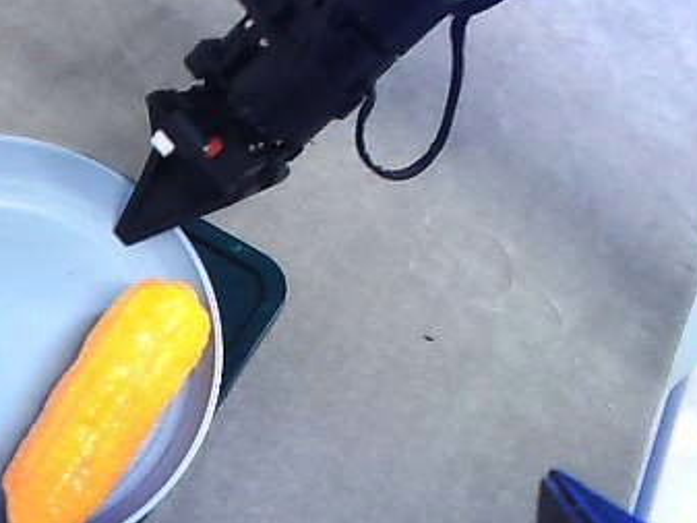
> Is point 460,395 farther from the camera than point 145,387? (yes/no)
Yes
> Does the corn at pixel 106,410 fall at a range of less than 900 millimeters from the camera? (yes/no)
Yes
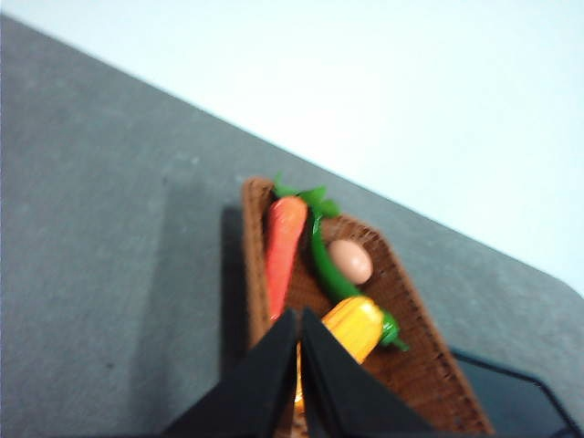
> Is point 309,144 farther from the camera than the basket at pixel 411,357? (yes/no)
Yes
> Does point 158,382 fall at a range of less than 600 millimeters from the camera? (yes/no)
Yes
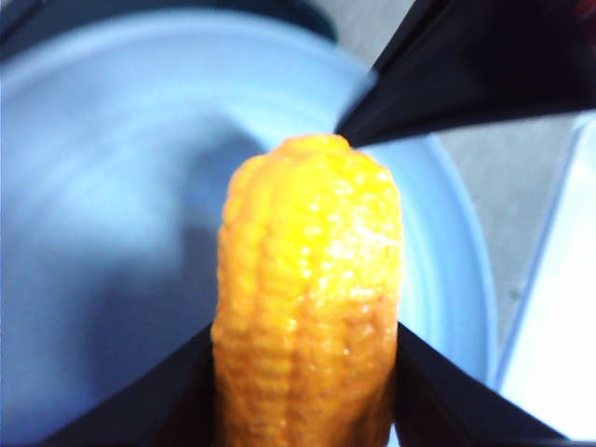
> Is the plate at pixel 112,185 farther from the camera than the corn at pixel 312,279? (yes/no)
Yes
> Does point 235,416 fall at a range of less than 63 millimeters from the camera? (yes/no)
No
